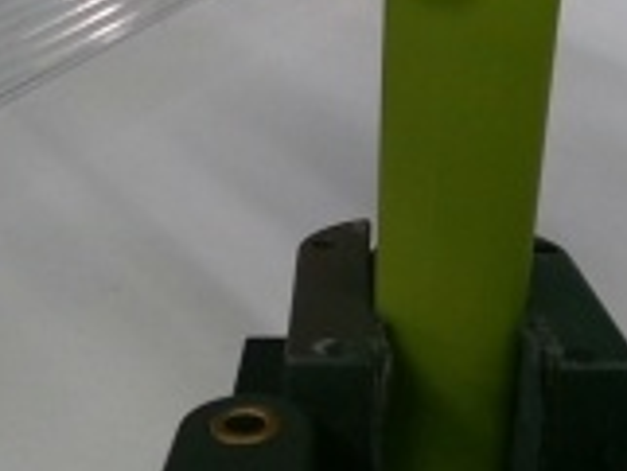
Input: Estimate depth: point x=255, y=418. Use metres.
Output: 0.071 metres.
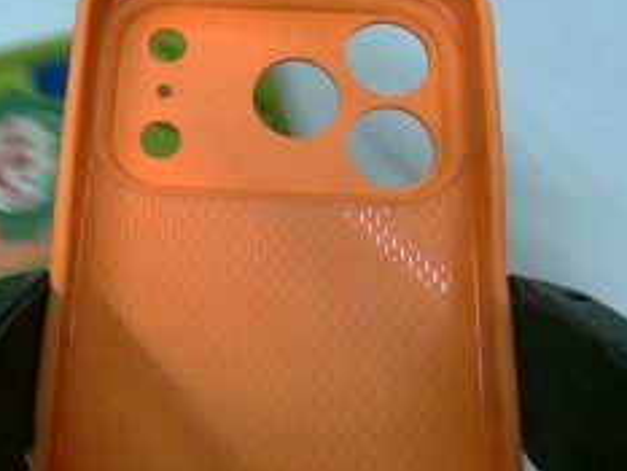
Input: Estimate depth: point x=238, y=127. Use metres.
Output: 0.097 metres.
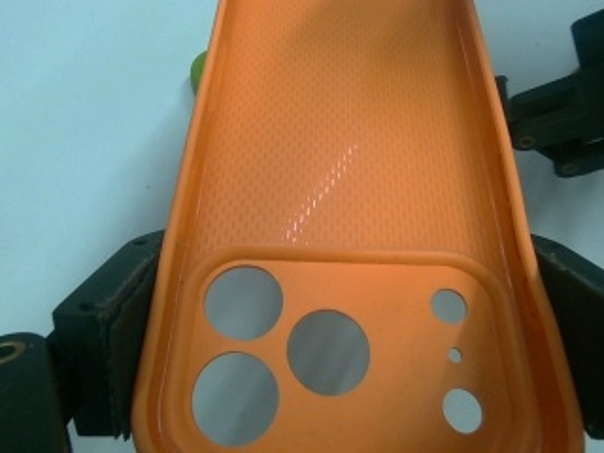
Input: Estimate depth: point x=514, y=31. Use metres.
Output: 0.242 metres.
